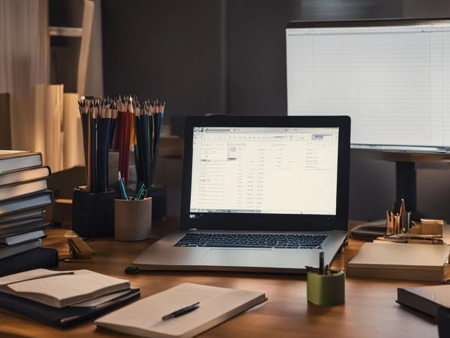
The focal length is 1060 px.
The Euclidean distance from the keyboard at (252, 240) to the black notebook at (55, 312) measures 0.5 meters.
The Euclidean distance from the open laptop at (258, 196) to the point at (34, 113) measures 0.6 meters.
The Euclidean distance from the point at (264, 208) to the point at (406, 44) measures 0.4 meters.
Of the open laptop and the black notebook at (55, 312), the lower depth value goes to the black notebook.
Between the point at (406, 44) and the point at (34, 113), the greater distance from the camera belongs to the point at (34, 113).
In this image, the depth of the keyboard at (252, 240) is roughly 1.9 meters.
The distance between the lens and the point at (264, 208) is 1.9 meters.
